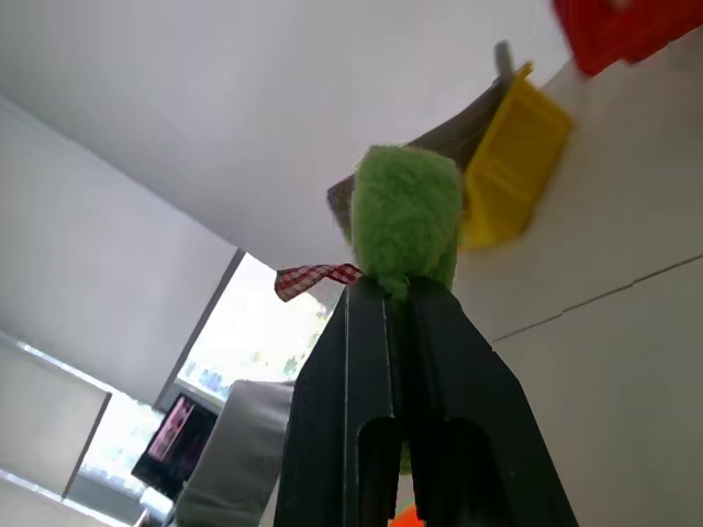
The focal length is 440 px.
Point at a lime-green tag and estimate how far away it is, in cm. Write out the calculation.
Location: (405, 225)
Edges: (350, 218), (456, 228)
Apparent size = √((456 - 350)² + (228 - 218)²) = 106 px
Real size ≈ 2.3 cm
Depth = focal length · real size / apparent size = 440 · 2.3 / 106 = 9.5 cm
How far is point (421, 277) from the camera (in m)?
0.09
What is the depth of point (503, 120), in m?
0.40
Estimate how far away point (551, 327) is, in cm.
28.5
